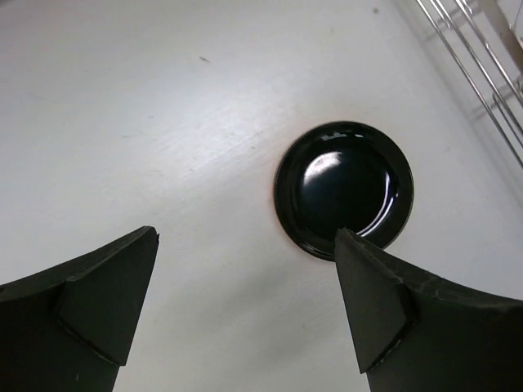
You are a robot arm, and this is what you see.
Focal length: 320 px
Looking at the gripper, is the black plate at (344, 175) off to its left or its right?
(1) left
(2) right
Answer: (2) right
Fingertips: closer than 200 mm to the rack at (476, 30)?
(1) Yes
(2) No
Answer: (2) No
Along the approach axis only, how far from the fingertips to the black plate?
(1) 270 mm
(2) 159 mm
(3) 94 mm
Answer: (2) 159 mm
